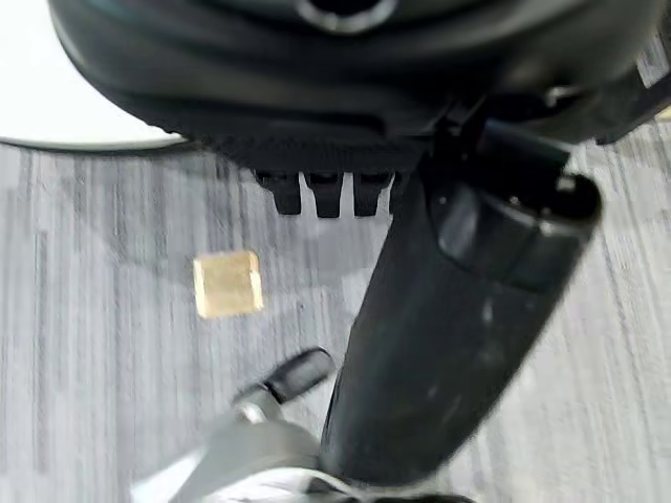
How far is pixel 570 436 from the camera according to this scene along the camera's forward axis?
599mm

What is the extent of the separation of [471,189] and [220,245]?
643 millimetres

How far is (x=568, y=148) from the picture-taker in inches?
2.03

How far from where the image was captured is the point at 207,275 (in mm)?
615

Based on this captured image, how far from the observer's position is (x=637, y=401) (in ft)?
2.013

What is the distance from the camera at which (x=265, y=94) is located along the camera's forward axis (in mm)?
50

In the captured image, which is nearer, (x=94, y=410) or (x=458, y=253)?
(x=458, y=253)

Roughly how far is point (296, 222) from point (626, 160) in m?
0.726

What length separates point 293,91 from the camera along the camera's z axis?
5.0 centimetres

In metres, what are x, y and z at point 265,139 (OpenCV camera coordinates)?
(-0.018, -0.026, 0.065)

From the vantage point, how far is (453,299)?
0.052 meters

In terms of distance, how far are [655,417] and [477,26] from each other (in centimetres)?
87.1

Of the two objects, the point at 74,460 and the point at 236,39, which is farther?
the point at 74,460

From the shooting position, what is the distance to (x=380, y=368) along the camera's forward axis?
0.066 metres

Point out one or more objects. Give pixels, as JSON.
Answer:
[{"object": "small yellow square", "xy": [228, 284]}]

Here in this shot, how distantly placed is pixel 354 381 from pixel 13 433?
0.859 m

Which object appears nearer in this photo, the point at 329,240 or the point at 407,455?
the point at 407,455

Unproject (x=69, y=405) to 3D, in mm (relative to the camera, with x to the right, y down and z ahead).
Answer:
(-528, 262, 583)
